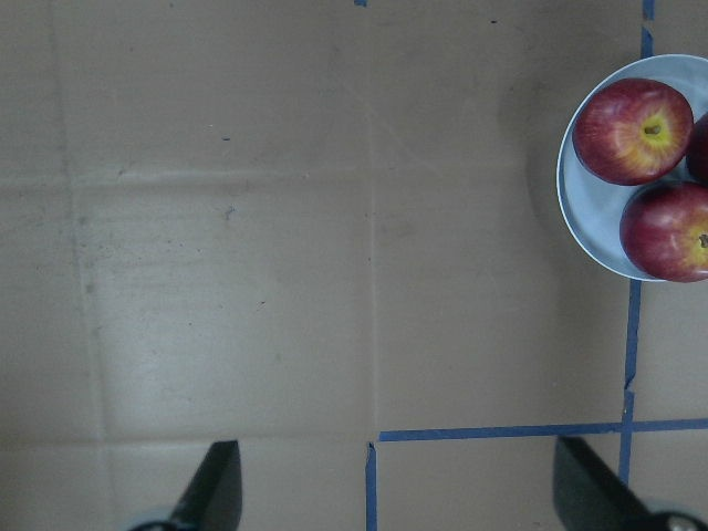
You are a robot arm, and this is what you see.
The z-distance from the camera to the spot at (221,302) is 17.8 in.
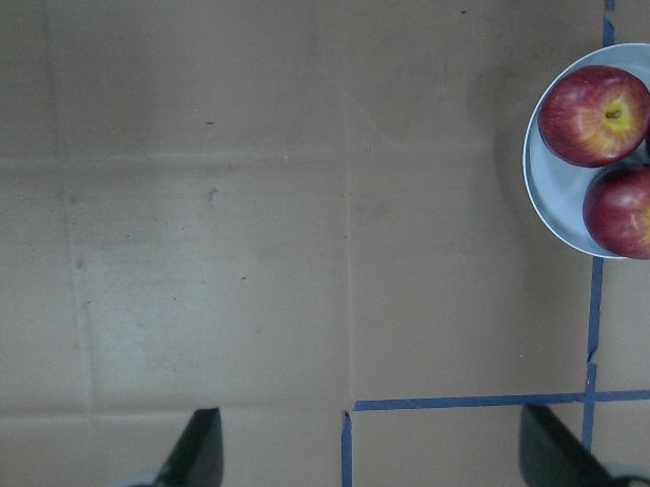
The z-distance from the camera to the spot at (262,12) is 16.5 in.
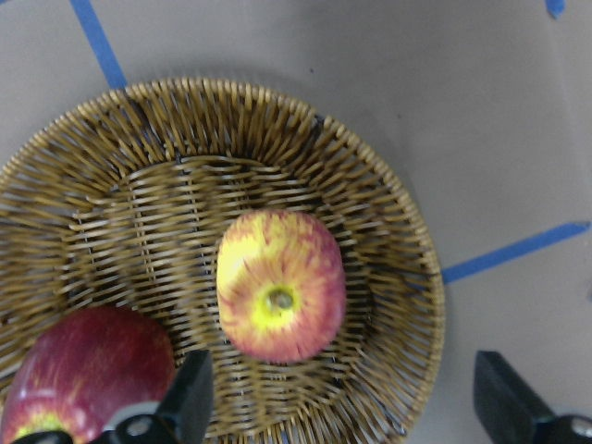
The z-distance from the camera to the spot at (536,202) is 10.5 in.
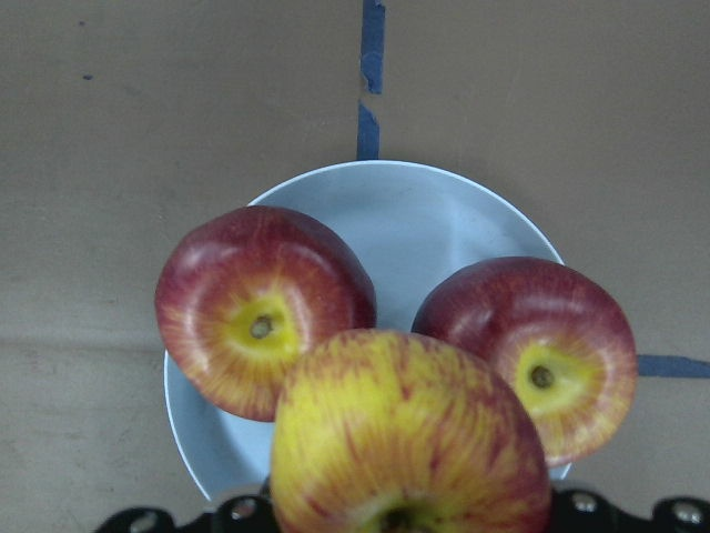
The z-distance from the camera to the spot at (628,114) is 9.3 in.
